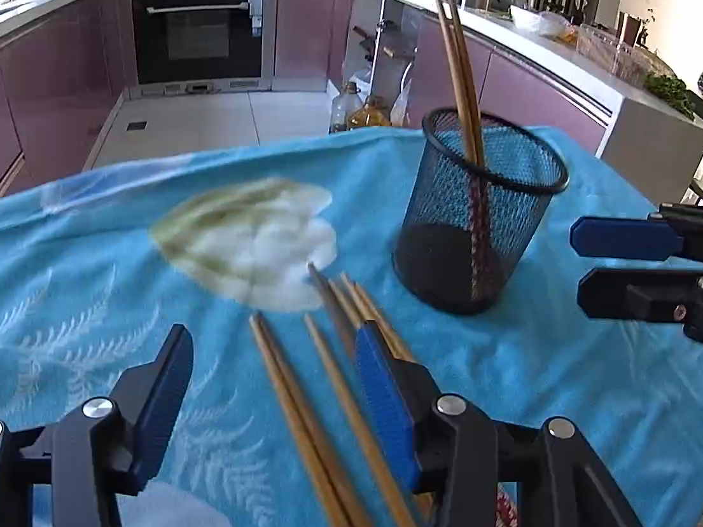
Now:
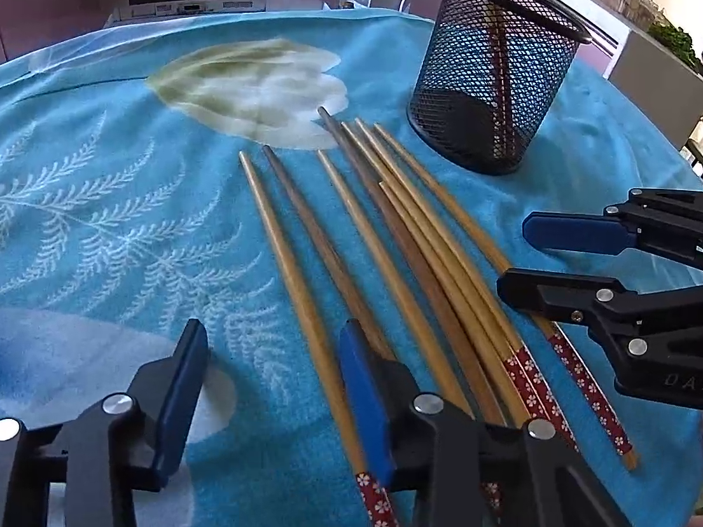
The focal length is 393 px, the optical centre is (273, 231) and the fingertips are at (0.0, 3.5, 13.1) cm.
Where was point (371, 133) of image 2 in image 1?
[354, 291]
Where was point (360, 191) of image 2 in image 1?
[341, 353]
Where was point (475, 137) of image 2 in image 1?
[452, 288]
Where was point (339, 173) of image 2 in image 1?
[322, 337]
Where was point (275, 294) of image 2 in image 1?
[264, 452]
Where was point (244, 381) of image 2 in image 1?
[238, 521]
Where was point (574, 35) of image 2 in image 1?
[551, 190]
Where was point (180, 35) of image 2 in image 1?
[180, 179]
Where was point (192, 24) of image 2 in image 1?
[191, 164]
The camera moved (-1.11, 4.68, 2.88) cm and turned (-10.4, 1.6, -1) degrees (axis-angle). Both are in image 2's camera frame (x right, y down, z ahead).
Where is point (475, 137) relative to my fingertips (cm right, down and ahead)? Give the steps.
Match in image 1: (452, 288)
Lens distortion: too large to triangulate
Estimated depth ≈ 18.9 cm
Right of the camera ≈ 11.0 cm
Down from the camera ≈ -5.1 cm
Offset = (right, down, depth) - fingertips = (11.0, -5.1, 18.9) - (0.0, 3.5, 13.1) = (11.0, -8.6, 5.8) cm
Between the fingers? no
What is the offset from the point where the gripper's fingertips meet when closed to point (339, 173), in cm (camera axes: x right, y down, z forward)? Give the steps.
Match in image 1: (322, 337)
Lens distortion: small
Corrected for the turn = (322, 337) rotated by (10.4, -1.6, 1) degrees = (308, 264)
Disparity in y = 264 - 173 = 91 px
Pixels from centre = 264 - 231 = 33 px
Depth = (focal length × move down - pixels from centre × move ahead) / disparity = (393 × 4.68 - 33 × 2.88) / 91 = (1839.24 - 95.04) / 91 = 1744.2 / 91 = 19.2 cm
Right of the camera = (x - centre x) × depth / focal length = (339 - 273) × 19.2 / 393 = 3.2 cm
Down from the camera = (y - centre y) × depth / focal length = (173 - 231) × 19.2 / 393 = -2.8 cm
Offset = (right, down, depth) - fingertips = (3.2, -2.8, 19.2) - (0.0, 3.5, 13.1) = (3.2, -6.3, 6.1) cm
Between the fingers? no
